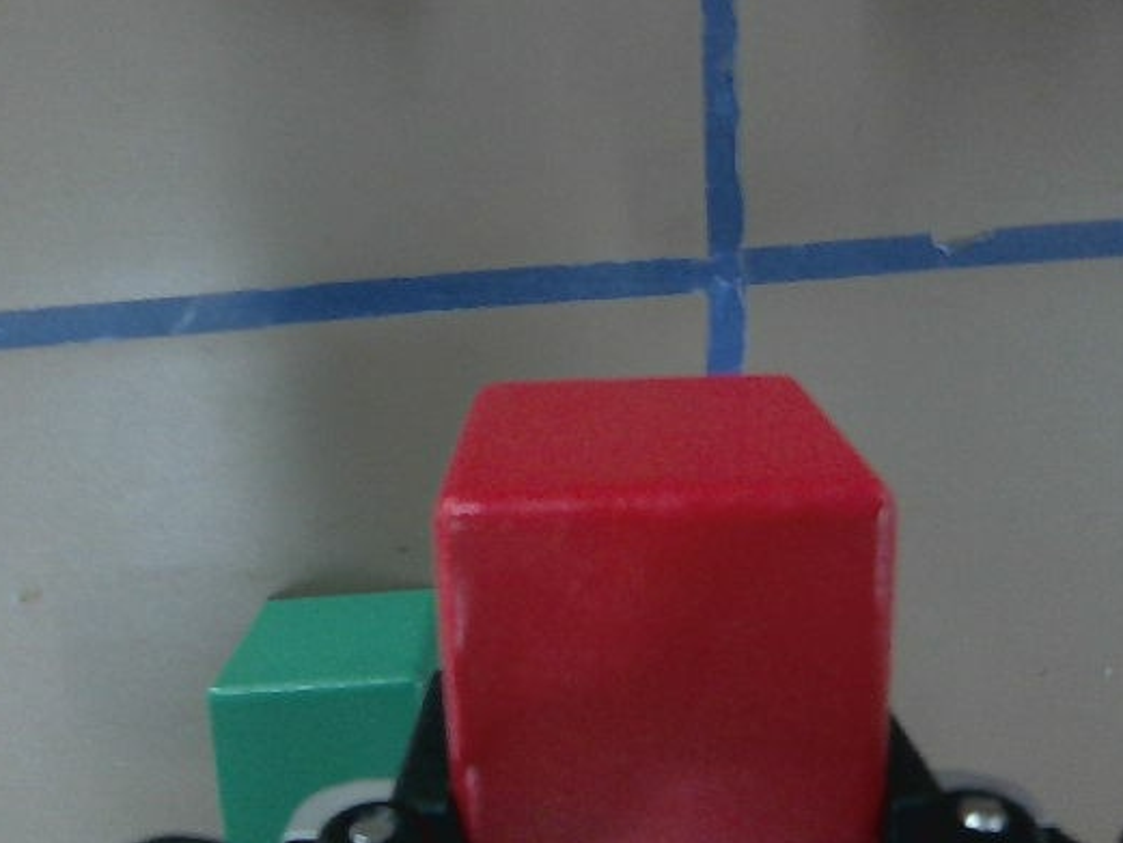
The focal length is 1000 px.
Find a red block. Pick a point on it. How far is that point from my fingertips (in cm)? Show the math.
Where the fingertips would meet: pixel (643, 722), depth ≈ 16.0 cm
Red block: pixel (662, 548), depth ≈ 10.9 cm
Forward = object depth - fingertip depth = 10.9 - 16.0 = -5.1 cm
Right of the fingertips ≈ -0.2 cm
Down from the fingertips ≈ -3.7 cm
Straight-line distance = sqrt(forward^2 + right^2 + down^2) = sqrt((-5.1)^2 + (-0.2)^2 + (-3.7)^2) = 6.3 cm
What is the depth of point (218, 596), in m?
0.272
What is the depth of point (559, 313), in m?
0.261
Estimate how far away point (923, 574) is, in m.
0.280
